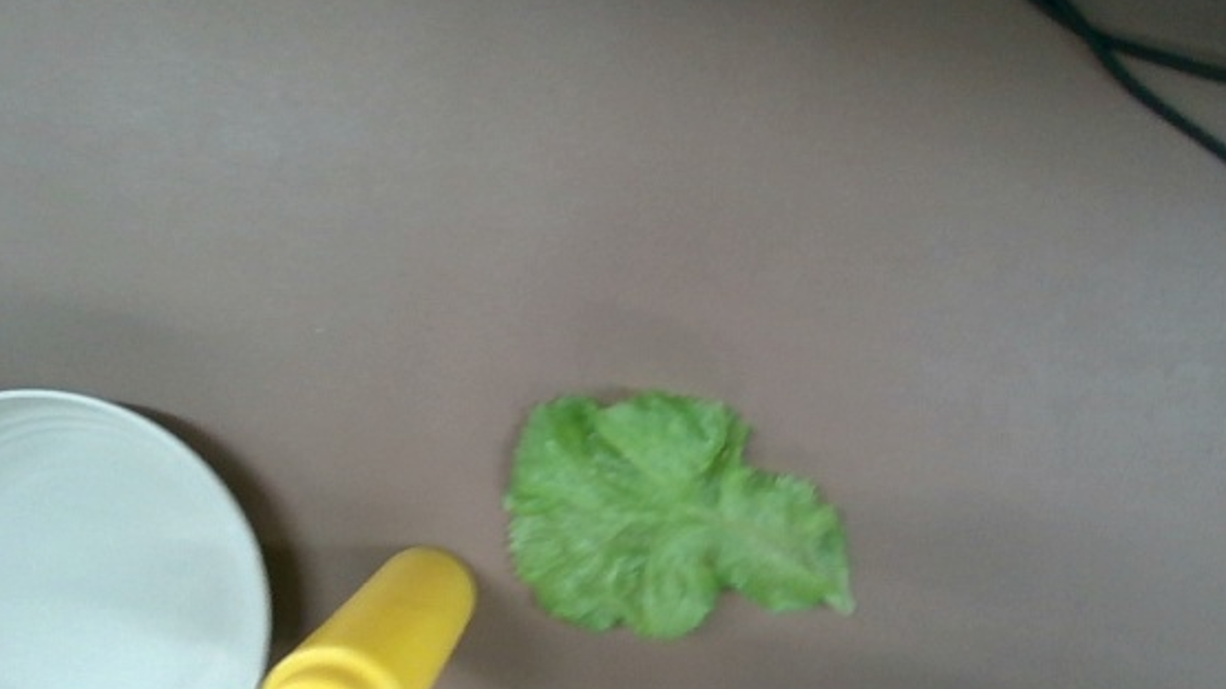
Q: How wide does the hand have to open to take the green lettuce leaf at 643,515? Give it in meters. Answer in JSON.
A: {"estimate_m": 0.107}
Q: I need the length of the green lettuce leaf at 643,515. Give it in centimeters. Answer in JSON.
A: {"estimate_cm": 15.0}
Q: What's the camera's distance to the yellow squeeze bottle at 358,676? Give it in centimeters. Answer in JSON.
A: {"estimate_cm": 27.2}
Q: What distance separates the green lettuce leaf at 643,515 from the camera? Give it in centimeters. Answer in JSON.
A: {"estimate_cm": 38.9}
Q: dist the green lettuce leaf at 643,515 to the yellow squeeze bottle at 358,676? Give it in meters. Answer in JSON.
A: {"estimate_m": 0.155}
